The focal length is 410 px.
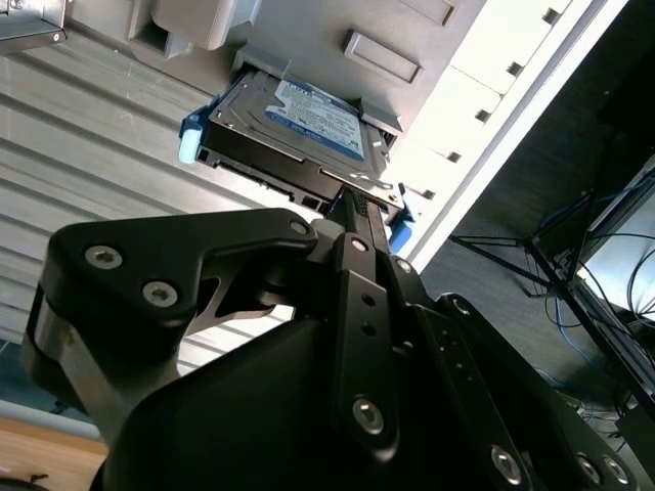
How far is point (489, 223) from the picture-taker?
4.216ft

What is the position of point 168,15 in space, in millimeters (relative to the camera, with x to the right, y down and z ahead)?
(-64, -92, 163)

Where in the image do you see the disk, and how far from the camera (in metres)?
[308, 123], 0.227 metres

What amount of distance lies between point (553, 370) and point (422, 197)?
1666mm

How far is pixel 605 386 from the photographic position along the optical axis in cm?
170.5

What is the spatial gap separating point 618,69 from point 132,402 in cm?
134.6

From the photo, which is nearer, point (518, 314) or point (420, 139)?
point (420, 139)

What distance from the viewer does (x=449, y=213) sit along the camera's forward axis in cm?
37.2

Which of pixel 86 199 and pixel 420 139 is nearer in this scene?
pixel 420 139

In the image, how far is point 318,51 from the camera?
29.3 centimetres

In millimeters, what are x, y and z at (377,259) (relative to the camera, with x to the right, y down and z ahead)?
(16, 5, 127)

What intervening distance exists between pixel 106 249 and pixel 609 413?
231.1 centimetres

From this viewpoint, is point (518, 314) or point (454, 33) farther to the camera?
point (518, 314)

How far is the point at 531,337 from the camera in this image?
1.571 m

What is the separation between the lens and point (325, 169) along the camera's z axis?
188 millimetres

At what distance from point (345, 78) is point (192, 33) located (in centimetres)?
15.7

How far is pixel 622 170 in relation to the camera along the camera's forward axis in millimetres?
1118

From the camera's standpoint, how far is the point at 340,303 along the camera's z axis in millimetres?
89
